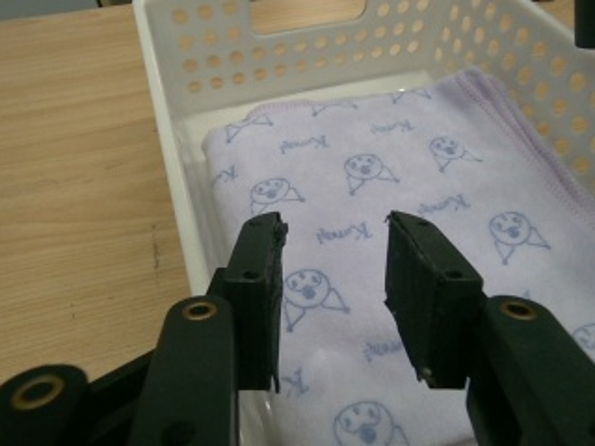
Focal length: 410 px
Input: Figure out whether the point at column 13, row 240 or the point at column 413, row 303 is nearer the camera.
Output: The point at column 413, row 303.
Input: Which is further off, the point at column 424, row 129 or the point at column 106, row 411?
Output: The point at column 424, row 129.
Input: Is the point at column 558, row 104 farther from the camera than the point at column 478, row 75, or is it the other way around?
Output: The point at column 478, row 75.
Input: Depth to the point at column 129, row 327, please. Answer in cm.
Output: 19.4 cm.
